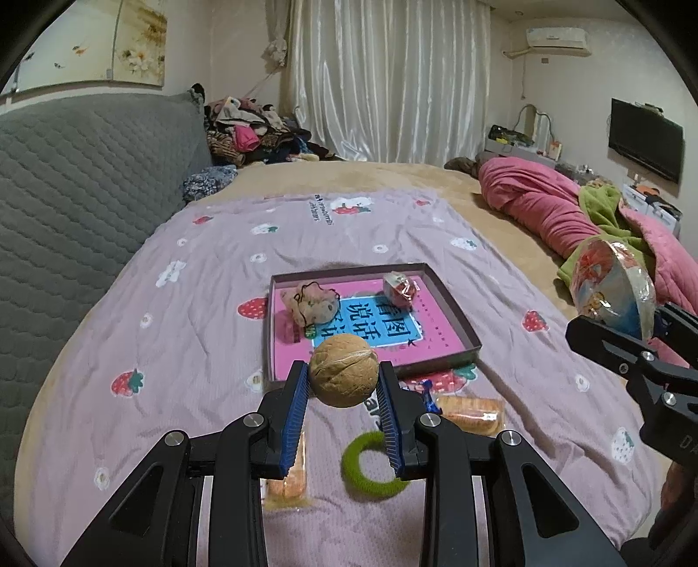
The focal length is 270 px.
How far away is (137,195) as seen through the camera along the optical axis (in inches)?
26.21

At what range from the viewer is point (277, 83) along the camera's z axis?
1858 mm

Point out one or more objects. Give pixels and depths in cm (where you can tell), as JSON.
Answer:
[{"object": "lilac strawberry-print sheet", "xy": [174, 331], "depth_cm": 39.0}, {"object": "shallow box", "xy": [453, 312], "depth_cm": 43.5}, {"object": "green ring", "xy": [371, 464]}]

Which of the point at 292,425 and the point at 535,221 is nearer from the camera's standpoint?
the point at 292,425

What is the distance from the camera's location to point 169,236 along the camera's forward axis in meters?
0.64

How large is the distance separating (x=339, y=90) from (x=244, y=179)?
4.976ft

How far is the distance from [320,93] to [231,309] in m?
2.35

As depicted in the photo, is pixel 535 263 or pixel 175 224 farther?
pixel 175 224

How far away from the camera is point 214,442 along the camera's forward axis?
0.07 m

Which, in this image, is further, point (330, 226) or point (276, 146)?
point (276, 146)

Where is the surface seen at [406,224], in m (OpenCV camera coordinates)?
(0.169, -0.203, 0.705)

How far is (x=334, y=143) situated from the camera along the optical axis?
2159 millimetres

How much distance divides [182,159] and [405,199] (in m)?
1.04

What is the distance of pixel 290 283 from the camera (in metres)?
0.49

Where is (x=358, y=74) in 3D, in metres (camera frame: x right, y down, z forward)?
(0.124, -2.044, 1.820)

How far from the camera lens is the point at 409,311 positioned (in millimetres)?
457

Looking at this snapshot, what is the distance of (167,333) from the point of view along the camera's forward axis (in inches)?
15.11

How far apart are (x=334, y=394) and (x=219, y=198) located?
1094 millimetres
